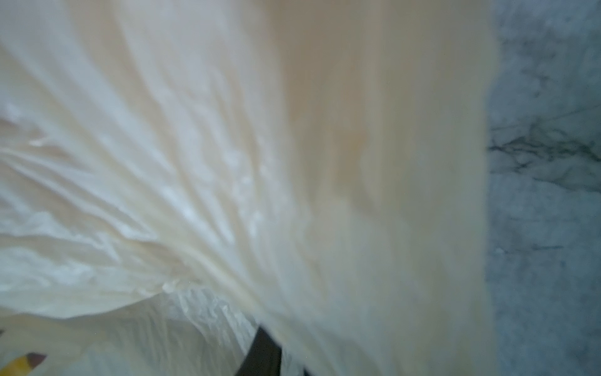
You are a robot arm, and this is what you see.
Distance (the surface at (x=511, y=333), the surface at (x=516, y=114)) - 3 inches
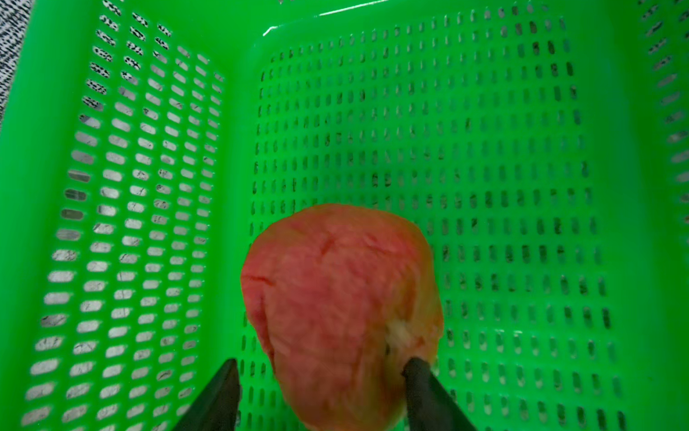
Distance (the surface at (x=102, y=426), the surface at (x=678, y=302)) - 9 inches
